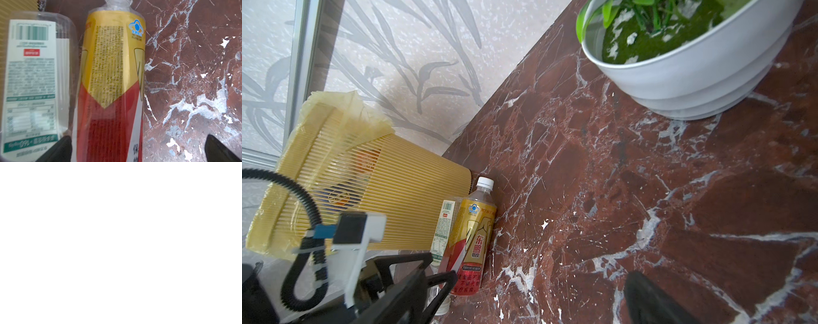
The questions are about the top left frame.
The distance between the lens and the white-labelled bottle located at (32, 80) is 0.124 metres.
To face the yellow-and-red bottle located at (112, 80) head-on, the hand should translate 0.020 metres to the left and 0.023 metres up.
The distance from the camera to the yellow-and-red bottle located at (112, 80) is 0.118 metres.
